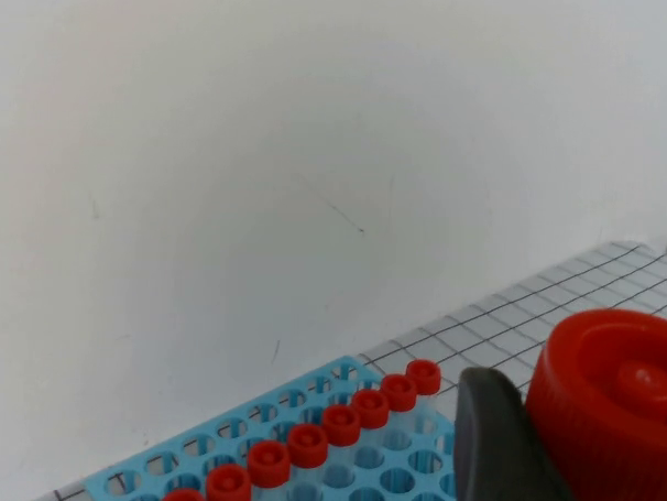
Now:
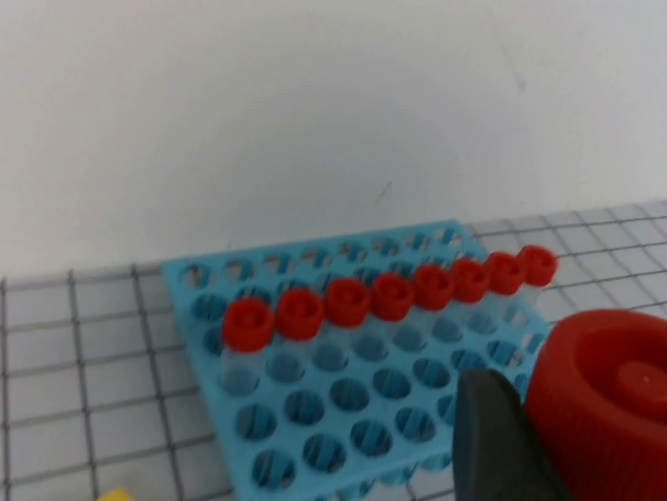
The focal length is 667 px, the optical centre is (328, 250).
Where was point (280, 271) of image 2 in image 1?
[201, 453]
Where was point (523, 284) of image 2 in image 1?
[418, 397]
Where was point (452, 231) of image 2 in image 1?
[347, 366]
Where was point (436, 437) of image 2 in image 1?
out of view
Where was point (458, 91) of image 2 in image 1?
[316, 245]
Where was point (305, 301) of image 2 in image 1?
[231, 474]
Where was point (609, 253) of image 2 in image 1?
[487, 343]
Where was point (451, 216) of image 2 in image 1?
[343, 353]
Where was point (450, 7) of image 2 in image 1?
[287, 182]
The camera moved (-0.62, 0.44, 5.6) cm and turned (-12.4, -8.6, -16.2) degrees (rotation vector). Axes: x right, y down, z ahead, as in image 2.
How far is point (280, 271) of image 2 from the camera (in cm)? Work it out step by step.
Same point in image 1: (201, 453)
Lens distortion: small
Without the rotation = (201, 453) rotated by (12.4, 8.6, 16.2) degrees = (276, 275)
Shift in x = 276 − 280 = -4 px, too small to triangulate
Estimated depth ≈ 52.8 cm
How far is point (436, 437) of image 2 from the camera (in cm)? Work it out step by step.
Same point in image 1: out of view, so can't triangulate
Estimated depth ≈ 40.6 cm
